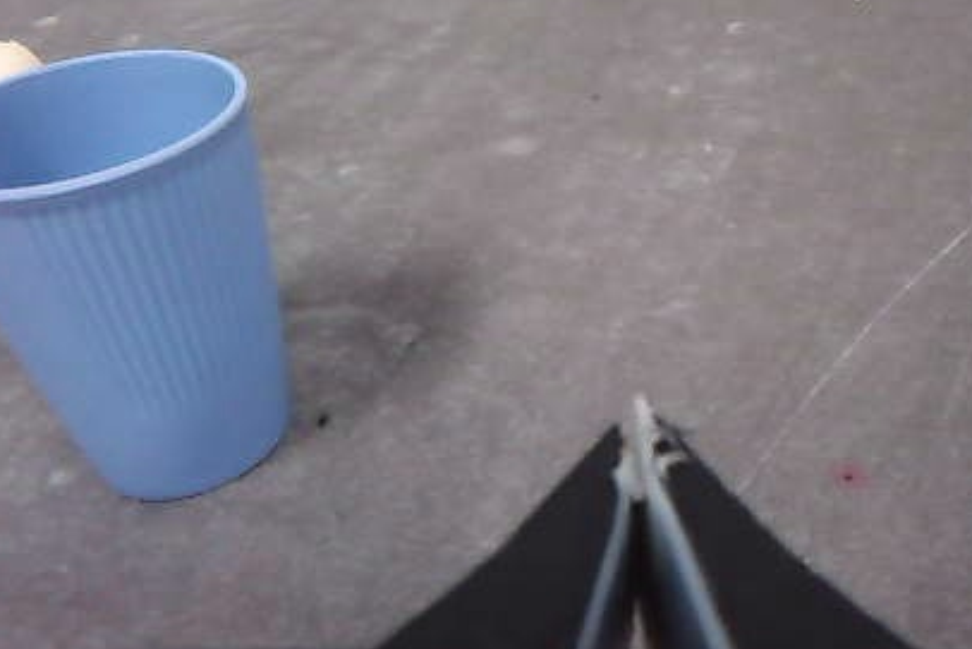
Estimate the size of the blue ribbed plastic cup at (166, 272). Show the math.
Actual size ~ 12.2 cm
Endpoints: (35, 72), (277, 440)
Apparent size = sqrt((277 - 35)**2 + (440 - 72)**2) = 440 px
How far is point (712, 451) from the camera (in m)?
0.311
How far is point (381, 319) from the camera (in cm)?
37.6
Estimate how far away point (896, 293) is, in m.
0.368
